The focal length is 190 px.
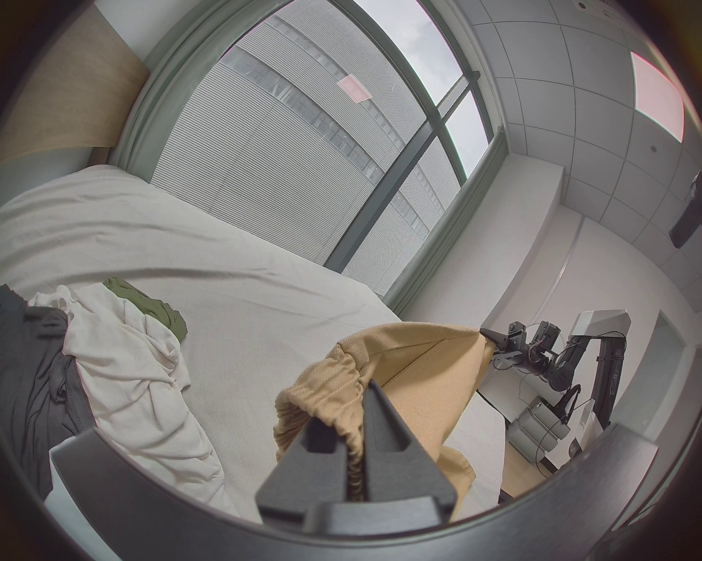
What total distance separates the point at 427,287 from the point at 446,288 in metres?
0.217

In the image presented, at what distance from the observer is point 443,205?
1870mm

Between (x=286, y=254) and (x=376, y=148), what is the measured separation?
106.3 cm

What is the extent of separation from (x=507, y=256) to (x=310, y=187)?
2.011 metres

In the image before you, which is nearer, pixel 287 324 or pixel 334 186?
pixel 287 324

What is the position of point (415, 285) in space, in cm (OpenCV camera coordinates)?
(71.3, 5.4, 201.1)

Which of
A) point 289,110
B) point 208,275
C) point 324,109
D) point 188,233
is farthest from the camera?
point 324,109

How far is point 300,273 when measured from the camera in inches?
35.37

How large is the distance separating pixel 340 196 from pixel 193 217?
0.989 m

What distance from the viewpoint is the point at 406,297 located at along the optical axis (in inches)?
79.71

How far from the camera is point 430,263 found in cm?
195.6

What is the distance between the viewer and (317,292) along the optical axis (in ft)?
2.649

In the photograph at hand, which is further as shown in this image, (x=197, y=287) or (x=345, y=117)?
(x=345, y=117)

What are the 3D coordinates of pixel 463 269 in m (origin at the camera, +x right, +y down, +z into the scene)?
(1.252, -0.123, 1.909)

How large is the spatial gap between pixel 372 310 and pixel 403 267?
1027 mm

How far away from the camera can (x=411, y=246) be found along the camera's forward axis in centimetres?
188.8

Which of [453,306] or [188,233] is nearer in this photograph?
[188,233]

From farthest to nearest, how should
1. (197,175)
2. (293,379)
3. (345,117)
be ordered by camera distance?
(345,117)
(197,175)
(293,379)

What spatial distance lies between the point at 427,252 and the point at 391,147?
41.29 inches

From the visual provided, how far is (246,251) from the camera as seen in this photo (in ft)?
2.307

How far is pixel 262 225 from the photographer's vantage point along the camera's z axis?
1122 millimetres

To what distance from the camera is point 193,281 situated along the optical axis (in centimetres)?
36.4

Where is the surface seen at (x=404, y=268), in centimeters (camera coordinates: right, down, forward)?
(56.4, -12.1, 195.5)
